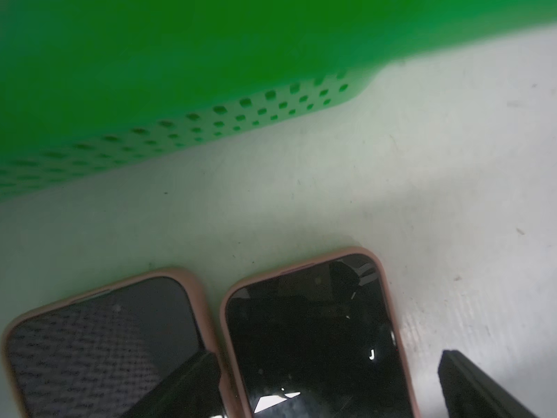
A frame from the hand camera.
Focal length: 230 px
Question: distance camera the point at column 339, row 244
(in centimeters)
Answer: Maybe 11.3 centimeters.

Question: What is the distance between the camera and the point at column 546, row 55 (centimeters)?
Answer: The camera is 11.4 centimeters from the point at column 546, row 55.

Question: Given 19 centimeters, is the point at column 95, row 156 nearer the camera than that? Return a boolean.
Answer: True

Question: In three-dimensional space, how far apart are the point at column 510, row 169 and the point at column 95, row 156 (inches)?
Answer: That's roughly 7.5 inches.

